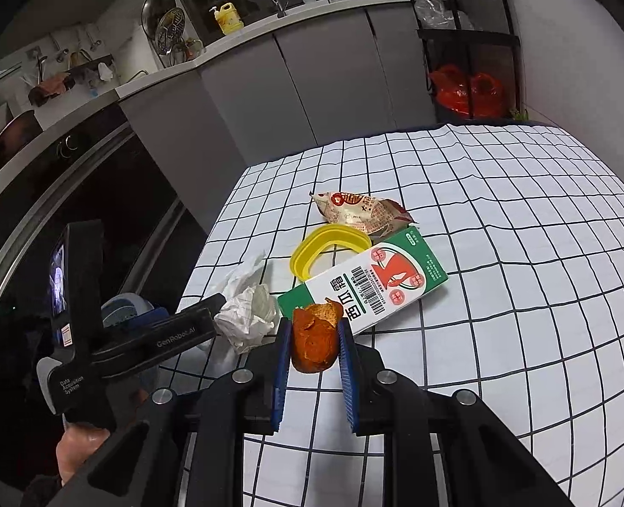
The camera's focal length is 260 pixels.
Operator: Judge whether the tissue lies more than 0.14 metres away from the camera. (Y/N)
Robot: Y
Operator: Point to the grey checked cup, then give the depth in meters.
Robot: I can't find the grey checked cup in this picture.
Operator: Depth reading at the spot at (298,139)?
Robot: The camera is 1.066 metres from the spot at (298,139).
